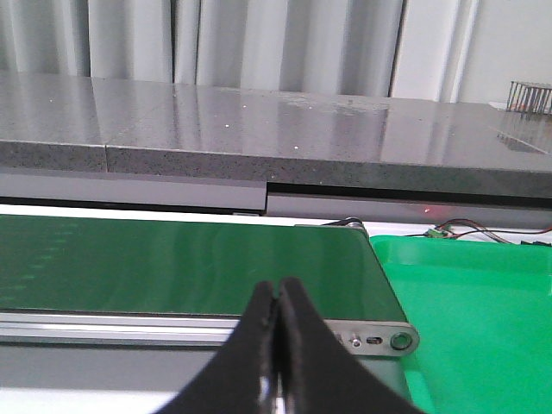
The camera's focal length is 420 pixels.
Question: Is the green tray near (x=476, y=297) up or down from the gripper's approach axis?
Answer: Down.

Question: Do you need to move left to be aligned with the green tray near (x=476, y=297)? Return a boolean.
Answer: False

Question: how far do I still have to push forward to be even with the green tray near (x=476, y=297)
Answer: 31 centimeters.

